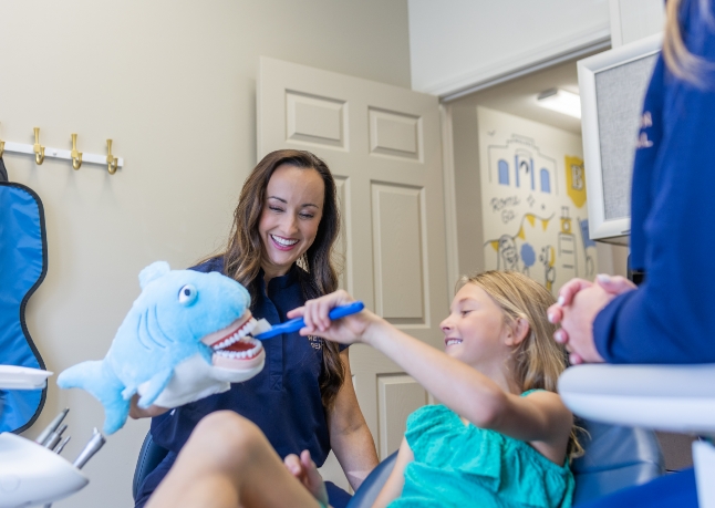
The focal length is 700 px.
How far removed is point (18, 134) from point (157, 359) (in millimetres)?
1522

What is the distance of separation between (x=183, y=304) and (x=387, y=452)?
75.2 inches

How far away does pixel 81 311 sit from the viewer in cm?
225

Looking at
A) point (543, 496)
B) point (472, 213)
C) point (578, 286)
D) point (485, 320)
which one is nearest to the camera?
point (578, 286)

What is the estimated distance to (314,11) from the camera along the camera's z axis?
2986 mm

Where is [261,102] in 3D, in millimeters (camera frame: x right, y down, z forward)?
(-356, -565, 2609)

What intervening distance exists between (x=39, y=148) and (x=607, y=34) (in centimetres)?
198

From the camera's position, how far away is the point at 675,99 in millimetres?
588

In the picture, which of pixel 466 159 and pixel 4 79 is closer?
pixel 4 79

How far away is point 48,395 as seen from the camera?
216 centimetres

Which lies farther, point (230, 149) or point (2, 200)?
point (230, 149)

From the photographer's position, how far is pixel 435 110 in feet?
10.3

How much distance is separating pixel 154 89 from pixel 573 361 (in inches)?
82.5

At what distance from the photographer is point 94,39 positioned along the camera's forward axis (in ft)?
7.82

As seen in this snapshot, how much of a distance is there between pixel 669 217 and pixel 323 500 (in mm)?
803

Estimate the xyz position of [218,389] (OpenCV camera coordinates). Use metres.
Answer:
(-0.22, 0.21, 1.09)

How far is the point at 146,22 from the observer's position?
2504 millimetres

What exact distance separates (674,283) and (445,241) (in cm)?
264

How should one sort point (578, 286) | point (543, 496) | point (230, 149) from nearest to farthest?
point (578, 286) < point (543, 496) < point (230, 149)

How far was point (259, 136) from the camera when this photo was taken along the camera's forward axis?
103 inches

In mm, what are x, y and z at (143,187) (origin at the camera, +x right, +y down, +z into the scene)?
(-739, -229, 2420)

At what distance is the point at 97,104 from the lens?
92.8 inches
